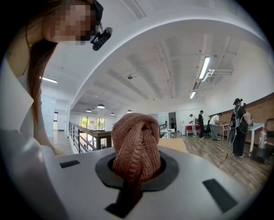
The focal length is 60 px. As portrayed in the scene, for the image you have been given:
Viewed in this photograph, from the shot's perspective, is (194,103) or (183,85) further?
(194,103)

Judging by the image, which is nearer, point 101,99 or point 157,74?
point 157,74

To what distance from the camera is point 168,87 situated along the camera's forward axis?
4.29 metres

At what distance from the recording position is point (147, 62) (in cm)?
247.0

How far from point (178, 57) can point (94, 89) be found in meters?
5.88

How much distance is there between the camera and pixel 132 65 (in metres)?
2.66

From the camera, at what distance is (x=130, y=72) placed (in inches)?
125.04

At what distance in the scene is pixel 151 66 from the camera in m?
2.64

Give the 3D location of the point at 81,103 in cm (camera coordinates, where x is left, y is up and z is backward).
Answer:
(682.2, 95.9, -616.2)

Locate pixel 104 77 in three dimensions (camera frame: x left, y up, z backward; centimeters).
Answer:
(210.7, 204.4, -338.1)

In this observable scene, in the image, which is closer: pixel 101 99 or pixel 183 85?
pixel 183 85

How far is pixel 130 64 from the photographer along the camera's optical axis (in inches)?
103.58

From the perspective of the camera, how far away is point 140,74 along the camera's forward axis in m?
3.27

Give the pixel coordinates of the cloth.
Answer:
(136, 144)

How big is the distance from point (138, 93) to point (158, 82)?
215.4 centimetres

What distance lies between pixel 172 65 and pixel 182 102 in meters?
4.45

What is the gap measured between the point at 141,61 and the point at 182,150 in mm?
3203

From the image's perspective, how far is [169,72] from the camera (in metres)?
2.85
